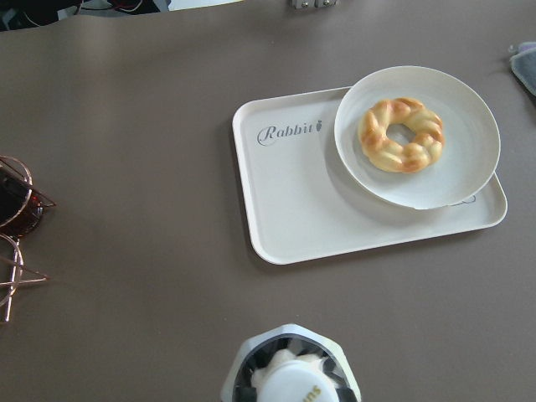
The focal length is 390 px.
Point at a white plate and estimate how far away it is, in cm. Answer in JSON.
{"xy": [466, 167], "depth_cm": 47.2}
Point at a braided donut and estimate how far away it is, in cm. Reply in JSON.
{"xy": [388, 155], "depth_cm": 45.4}
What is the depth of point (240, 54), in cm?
54.8
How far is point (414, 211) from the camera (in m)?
0.460
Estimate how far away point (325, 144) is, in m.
0.493
